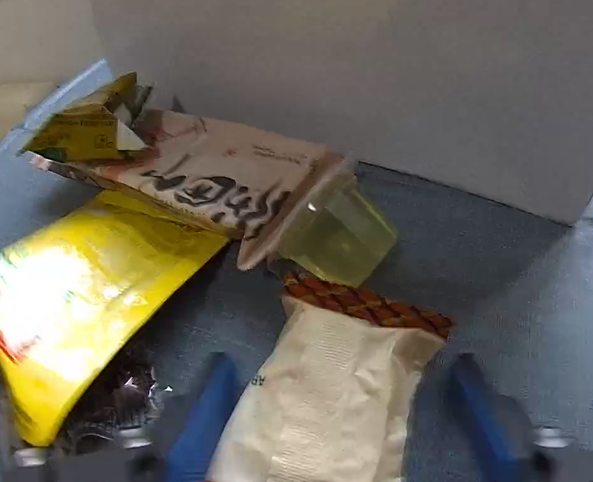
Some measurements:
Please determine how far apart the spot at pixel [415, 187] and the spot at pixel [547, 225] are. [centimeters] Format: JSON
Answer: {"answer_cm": 7}
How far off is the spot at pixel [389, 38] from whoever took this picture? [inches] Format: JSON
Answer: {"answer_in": 5}
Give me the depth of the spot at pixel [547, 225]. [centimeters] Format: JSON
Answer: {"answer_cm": 15}
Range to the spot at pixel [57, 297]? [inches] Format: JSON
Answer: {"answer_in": 4}
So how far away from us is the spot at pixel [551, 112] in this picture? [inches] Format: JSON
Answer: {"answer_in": 5}
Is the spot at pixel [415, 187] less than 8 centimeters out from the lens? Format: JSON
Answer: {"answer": false}
